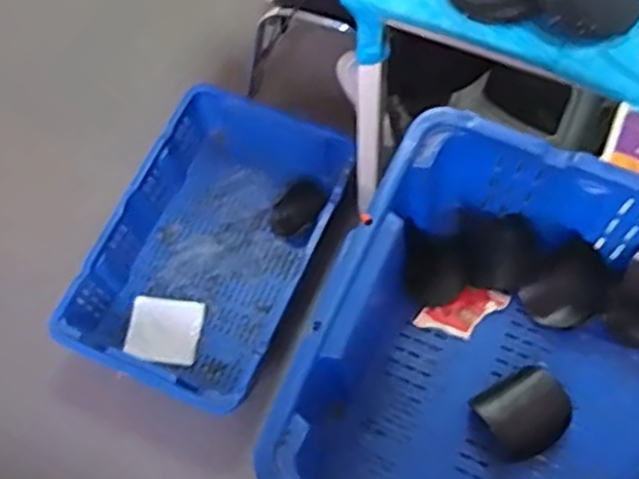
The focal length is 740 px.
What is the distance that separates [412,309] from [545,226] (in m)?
0.188

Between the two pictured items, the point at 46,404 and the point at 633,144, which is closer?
the point at 633,144

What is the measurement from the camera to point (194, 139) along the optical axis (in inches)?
71.03

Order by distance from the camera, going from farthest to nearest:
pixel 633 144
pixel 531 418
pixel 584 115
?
pixel 584 115, pixel 633 144, pixel 531 418

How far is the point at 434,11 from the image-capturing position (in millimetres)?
1050

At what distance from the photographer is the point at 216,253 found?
181.1 centimetres

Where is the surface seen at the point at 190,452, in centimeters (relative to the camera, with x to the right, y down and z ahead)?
(-32.9, 54.6, 188.3)

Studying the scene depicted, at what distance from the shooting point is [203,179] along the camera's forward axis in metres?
1.827

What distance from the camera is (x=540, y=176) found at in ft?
2.639

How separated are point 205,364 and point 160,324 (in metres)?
0.144

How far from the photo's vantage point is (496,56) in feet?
3.495

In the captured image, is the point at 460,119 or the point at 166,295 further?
the point at 166,295

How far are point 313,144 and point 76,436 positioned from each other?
947mm

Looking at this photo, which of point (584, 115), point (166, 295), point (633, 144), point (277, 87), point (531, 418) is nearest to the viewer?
point (531, 418)

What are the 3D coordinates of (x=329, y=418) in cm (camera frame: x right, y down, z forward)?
(1.2, 20.2, 82.8)

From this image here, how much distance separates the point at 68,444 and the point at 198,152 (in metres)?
0.805

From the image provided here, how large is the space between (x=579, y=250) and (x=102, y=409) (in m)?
1.414

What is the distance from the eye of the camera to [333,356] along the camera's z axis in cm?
70.9

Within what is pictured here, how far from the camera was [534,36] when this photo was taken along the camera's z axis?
3.382ft

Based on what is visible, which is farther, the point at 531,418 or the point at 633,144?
the point at 633,144

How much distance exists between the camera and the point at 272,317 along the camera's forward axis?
1.720m

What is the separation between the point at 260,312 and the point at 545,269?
98.2 centimetres

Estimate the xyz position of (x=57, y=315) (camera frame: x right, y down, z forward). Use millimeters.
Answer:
(-566, 163, 1590)
